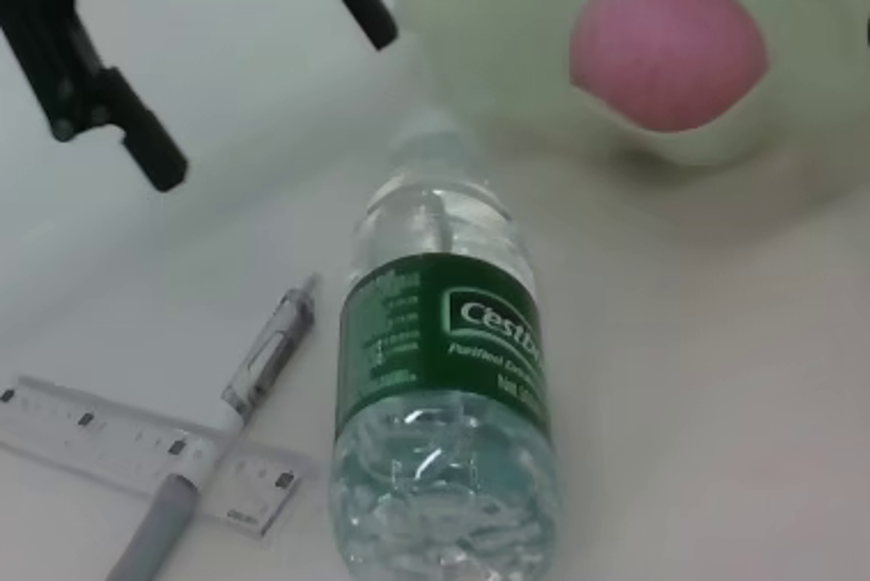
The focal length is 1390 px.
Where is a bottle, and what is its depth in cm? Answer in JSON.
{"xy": [446, 504], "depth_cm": 34.0}
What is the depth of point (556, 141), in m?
0.514
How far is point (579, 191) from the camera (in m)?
0.487
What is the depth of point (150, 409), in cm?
48.4
